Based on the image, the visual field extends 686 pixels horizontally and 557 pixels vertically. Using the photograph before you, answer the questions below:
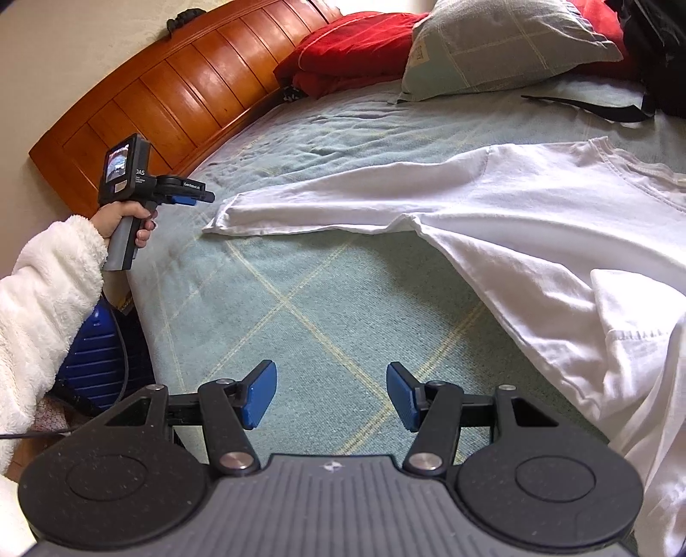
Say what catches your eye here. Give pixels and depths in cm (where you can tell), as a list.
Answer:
- white fleece sleeve (47,291)
- strap (620,113)
- green checked bedspread (309,300): 29.4 cm
- grey-green pillow (506,47): 34.9 cm
- wooden headboard (172,90): 89.5 cm
- white long-sleeved shirt (528,202): 23.9 cm

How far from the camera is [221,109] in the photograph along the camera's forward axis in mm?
1029

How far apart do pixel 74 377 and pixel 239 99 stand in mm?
1145

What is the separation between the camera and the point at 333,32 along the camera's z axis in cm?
79.2

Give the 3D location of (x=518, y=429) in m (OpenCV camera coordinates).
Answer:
(0.045, 0.033, 0.063)

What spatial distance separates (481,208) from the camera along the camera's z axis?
25.8cm

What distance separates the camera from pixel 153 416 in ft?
0.23

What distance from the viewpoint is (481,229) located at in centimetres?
24.2

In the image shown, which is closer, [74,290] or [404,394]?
[404,394]

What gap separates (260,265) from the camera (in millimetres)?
372

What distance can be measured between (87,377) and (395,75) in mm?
1202

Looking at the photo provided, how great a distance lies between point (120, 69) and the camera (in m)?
0.75

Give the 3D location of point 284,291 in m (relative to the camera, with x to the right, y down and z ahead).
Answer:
(-0.049, -0.003, 0.321)

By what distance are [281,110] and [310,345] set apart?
3.498 ft

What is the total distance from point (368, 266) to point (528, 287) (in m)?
0.15

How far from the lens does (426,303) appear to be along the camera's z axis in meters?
0.23

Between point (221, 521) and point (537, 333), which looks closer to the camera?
point (221, 521)

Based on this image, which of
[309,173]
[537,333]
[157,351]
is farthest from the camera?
[309,173]
